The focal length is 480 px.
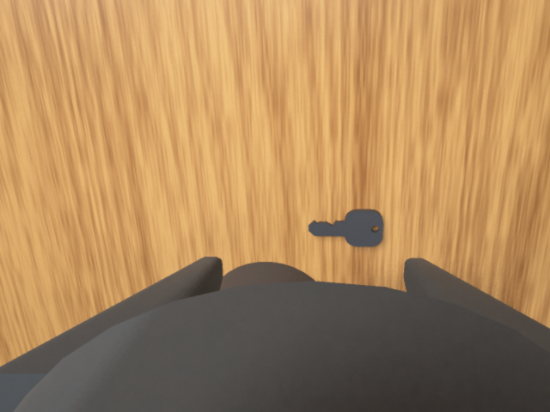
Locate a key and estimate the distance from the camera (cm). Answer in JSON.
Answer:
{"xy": [353, 227], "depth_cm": 24.1}

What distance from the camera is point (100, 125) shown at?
24.4cm

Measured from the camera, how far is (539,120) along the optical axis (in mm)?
213

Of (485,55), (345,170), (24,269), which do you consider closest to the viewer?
(485,55)

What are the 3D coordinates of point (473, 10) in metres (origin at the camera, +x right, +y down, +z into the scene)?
(0.085, -0.084, 0.200)

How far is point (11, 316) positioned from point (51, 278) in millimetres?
41

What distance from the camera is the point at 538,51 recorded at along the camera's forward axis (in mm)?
202

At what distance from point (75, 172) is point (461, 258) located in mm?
206

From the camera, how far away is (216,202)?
251mm

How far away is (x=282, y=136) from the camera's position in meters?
0.23

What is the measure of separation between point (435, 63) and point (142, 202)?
16.2 cm

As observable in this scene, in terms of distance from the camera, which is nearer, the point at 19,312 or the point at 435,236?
the point at 435,236

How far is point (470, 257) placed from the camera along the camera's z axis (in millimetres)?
242

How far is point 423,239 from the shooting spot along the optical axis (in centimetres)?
24.2

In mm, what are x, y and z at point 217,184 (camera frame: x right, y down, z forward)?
(-29, -11, 247)

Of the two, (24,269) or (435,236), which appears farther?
(24,269)

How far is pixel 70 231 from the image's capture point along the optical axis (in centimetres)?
26.9

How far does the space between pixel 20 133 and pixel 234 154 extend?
11.0cm
